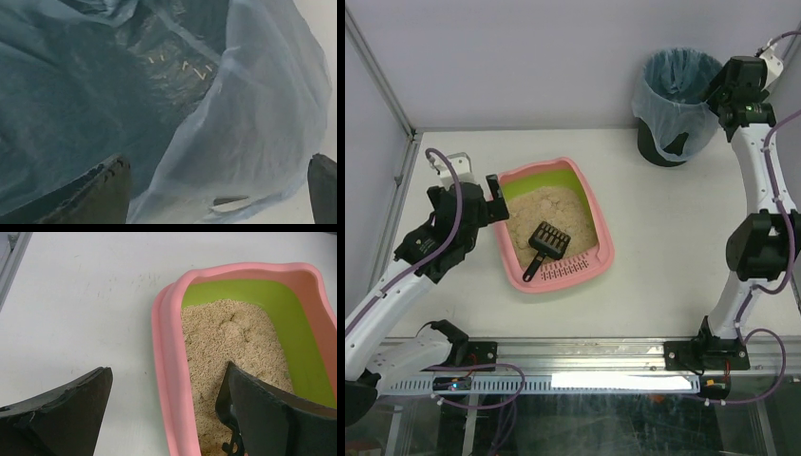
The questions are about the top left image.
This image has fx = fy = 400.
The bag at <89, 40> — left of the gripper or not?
yes
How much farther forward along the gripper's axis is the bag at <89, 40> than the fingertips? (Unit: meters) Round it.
around 0.21 m
